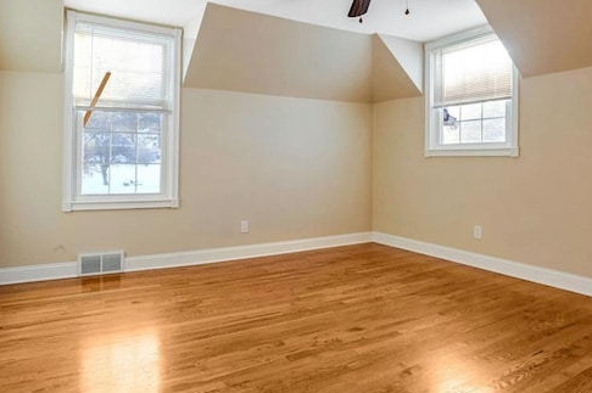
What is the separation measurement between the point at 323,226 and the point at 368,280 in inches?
56.2

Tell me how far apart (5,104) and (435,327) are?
12.4 feet

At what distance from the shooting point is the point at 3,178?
3181 mm

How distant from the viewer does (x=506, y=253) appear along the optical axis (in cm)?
397

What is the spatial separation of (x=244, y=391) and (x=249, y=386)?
42 millimetres

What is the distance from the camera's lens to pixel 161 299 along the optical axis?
9.88 ft

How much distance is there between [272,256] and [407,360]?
2.46m

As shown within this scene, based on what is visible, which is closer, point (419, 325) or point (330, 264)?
point (419, 325)

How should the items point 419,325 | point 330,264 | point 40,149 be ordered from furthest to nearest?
point 330,264, point 40,149, point 419,325

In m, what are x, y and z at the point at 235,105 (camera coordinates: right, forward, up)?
(-0.67, 4.23, 1.01)

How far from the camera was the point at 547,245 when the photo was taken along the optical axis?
366 cm

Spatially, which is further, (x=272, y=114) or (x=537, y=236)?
(x=272, y=114)

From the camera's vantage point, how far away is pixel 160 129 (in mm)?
3882

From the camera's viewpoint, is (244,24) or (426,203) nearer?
(244,24)

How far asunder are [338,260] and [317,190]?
99cm

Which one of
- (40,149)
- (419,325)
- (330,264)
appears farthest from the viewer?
(330,264)

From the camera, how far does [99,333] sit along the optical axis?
7.86 feet

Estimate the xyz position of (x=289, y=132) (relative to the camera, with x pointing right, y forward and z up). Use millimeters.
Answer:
(-88, 4647, 780)

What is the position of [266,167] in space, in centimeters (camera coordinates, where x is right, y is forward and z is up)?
(-35, 450, 35)

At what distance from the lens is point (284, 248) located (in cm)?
466

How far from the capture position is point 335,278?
3.70 meters

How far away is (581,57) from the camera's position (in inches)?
129

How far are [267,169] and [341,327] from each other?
2321mm
